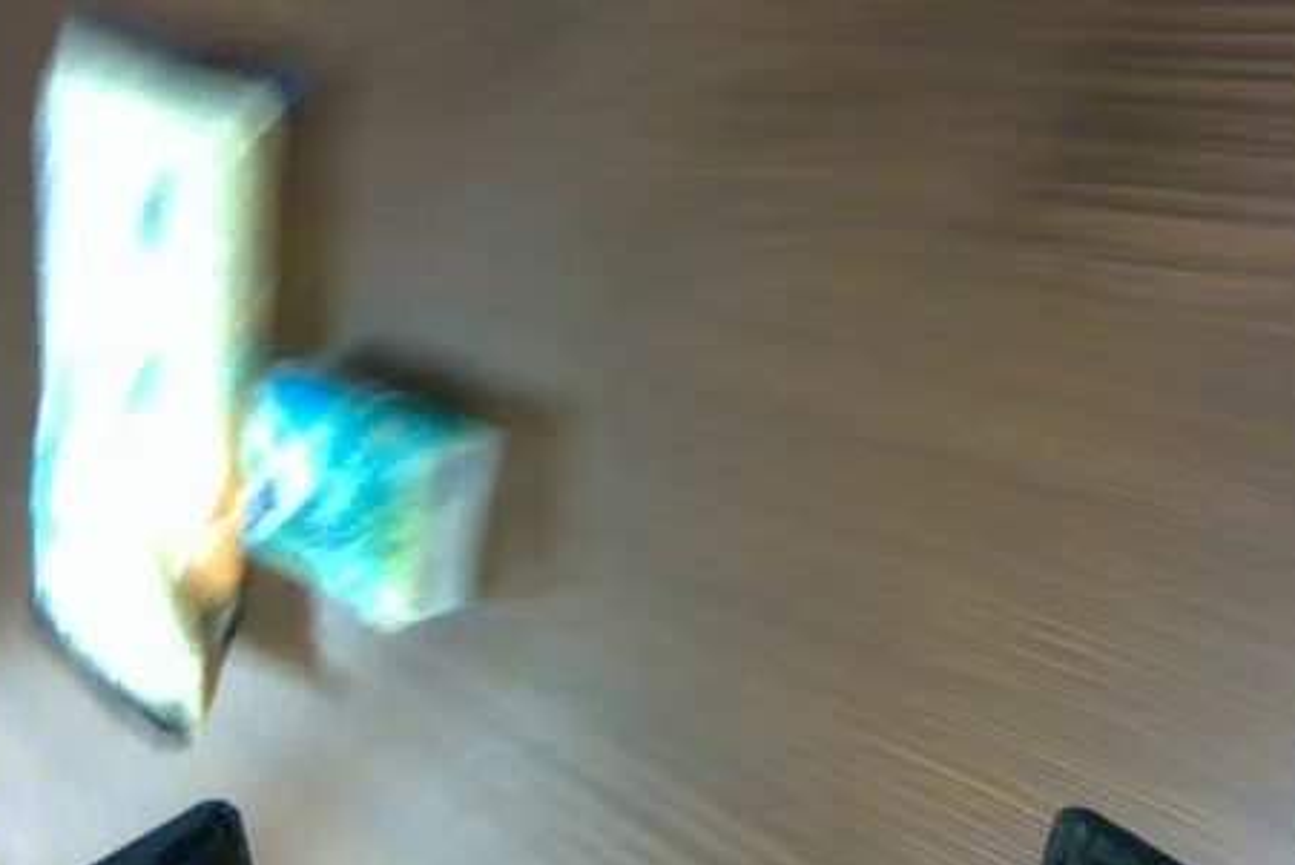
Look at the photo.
Q: In the real world, how wide is the green packet at pixel column 371, row 464? No need to be exact. Tell me briefly.
A: The width across the green packet at pixel column 371, row 464 works out to 73 mm.
Q: Tell me the distance from the viewpoint to the green packet at pixel column 371, row 464. No need to be exact. Tell me briefly.
A: The depth of the green packet at pixel column 371, row 464 is 245 mm.
